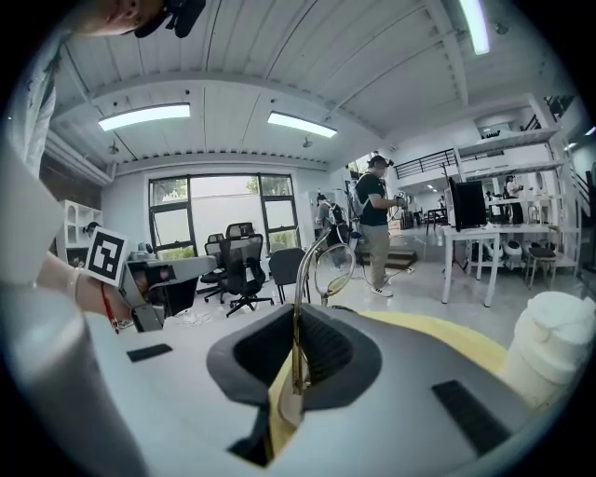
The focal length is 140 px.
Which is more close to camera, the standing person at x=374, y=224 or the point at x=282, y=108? the standing person at x=374, y=224
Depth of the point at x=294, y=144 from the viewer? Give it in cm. 280 cm
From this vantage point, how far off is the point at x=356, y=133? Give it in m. 2.48 m
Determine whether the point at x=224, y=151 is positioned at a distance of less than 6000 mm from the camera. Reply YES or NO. YES
